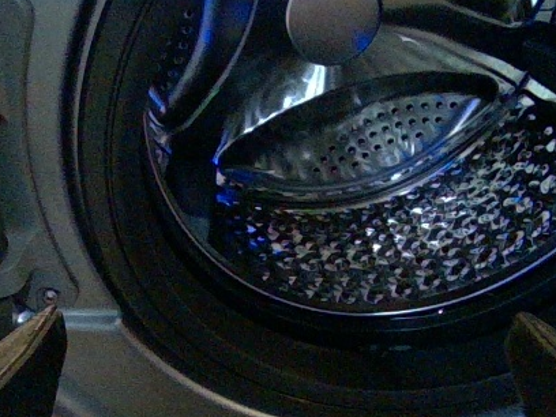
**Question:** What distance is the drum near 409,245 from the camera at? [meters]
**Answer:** 0.591m.

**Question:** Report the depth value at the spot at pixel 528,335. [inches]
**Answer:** 3.7in.

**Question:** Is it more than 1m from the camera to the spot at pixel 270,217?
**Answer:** No.

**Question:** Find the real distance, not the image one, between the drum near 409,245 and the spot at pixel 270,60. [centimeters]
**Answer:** 28.7cm.

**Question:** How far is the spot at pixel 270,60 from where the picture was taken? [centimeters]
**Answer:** 68.9cm.

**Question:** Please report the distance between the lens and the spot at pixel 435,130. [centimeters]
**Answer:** 68.0cm.

